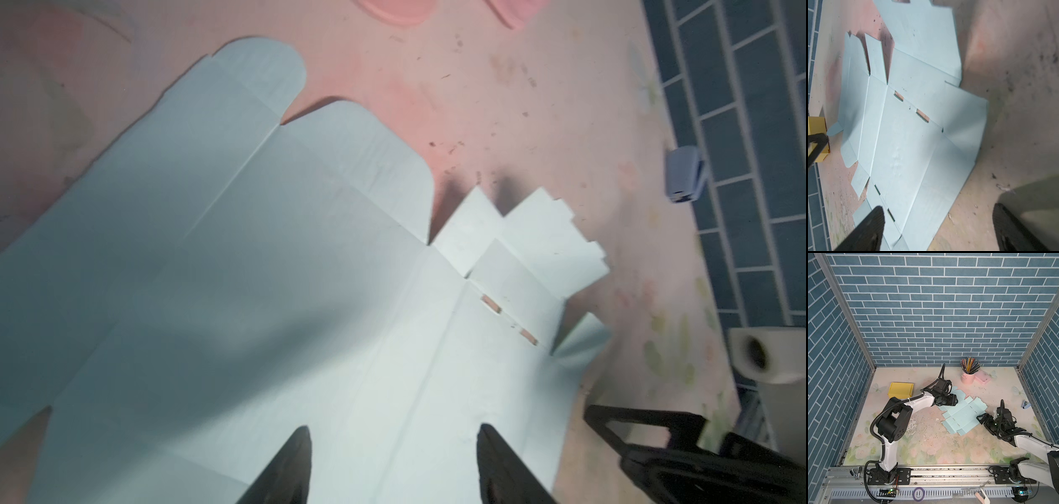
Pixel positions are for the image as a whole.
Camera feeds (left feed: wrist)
The depth at the small blue stapler at pixel x=684, y=174 is 346mm.
To grasp the small blue stapler at pixel x=684, y=174, the gripper must open about 56mm.
